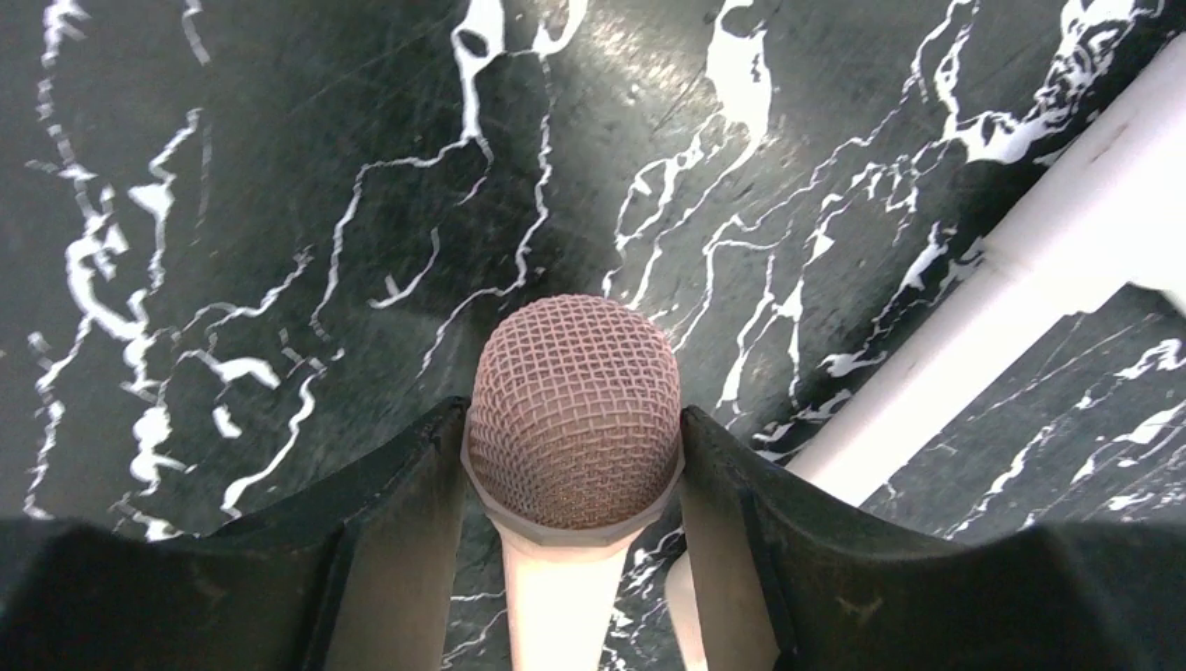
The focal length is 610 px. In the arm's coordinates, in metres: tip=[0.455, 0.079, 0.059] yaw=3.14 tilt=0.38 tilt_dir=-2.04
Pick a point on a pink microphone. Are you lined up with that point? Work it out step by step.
Pink microphone: pixel (569, 453)
Spot straight below the gripper: (572, 413)
Error right in the image ≈ -0.006 m
Error up in the image ≈ 0.014 m (measured parallel to the ground, though from here the point appears below the landing spot)
Image right, in the arm's axes = (cos(yaw), sin(yaw)) = (cos(3.14), sin(3.14)) = (-1.000, 0.002)
Image up, in the arm's axes = (-sin(yaw), cos(yaw)) = (-0.002, -1.000)
Move = error right × image right + error up × image up = -0.006 × (-1.000, 0.002) + 0.014 × (-0.002, -1.000) = (0.006, -0.014) m
New position = tip + move = (0.455, 0.079) + (0.006, -0.014) = (0.461, 0.065) m
Distance to move = √(0.006² + (-0.014)²) = 0.015 m
Lined up (within 0.02 m)? 0.015 < 0.02, so yes
